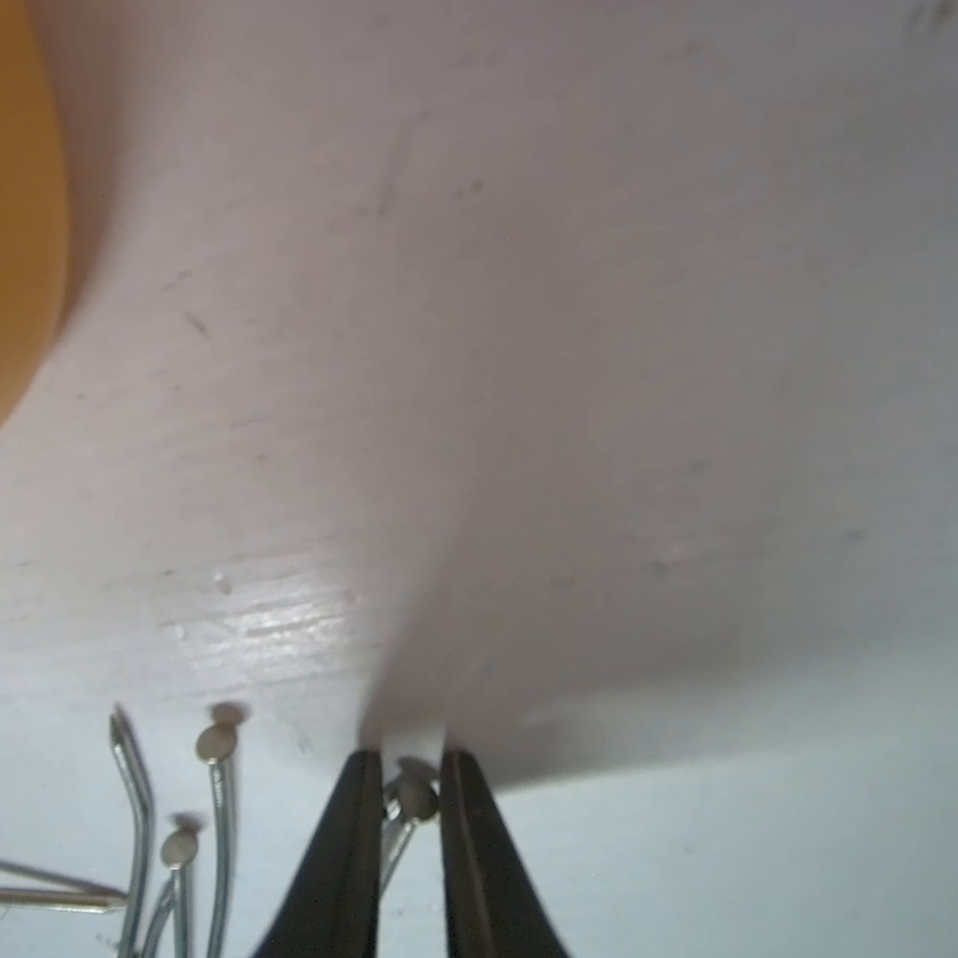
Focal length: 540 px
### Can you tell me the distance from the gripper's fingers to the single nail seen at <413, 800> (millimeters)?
Around 7 millimeters, I'd say.

